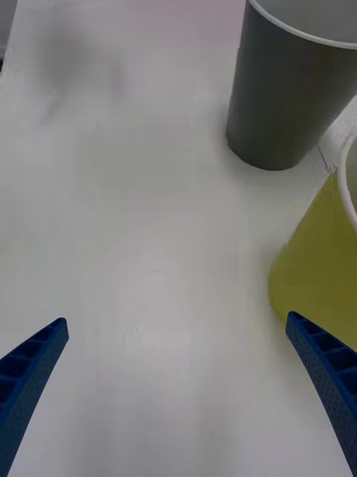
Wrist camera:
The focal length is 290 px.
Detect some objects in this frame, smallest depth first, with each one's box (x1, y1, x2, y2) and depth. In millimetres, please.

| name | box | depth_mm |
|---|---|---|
| yellow paper cup | [268, 133, 357, 351] | 280 |
| dark gray paper cup | [226, 0, 357, 170] | 342 |

